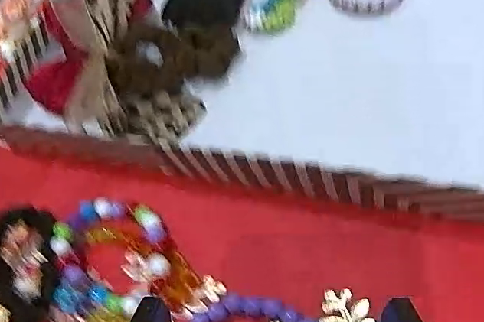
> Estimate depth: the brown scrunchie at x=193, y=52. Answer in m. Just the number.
0.266
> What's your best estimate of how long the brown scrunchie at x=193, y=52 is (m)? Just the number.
0.075
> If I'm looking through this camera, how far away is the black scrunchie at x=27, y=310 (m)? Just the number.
0.231
